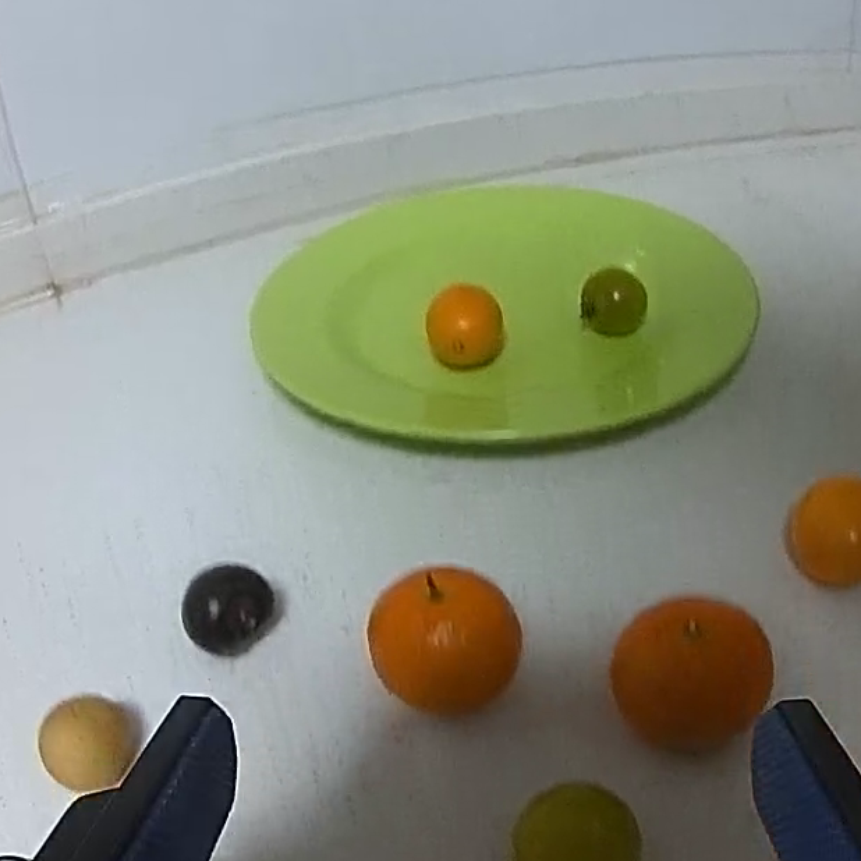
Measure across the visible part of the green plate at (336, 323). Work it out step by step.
Actual size ≈ 21.5 cm
Edge pixels: (251, 316), (757, 316)
Size in pixels = 757 - 251 = 506 px
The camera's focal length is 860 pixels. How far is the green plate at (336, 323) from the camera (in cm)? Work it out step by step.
Distance from the camera = focal length * actual size / size in pixels = 860 * 21.5 / 506 = 36.5 cm
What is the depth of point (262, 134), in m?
0.449
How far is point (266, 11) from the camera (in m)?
0.406
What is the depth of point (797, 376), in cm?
33.6
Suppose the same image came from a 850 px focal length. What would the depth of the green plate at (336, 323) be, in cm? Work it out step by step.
Distance from the camera = focal length * actual size / size in pixels = 850 * 21.5 / 506 = 36.1 cm
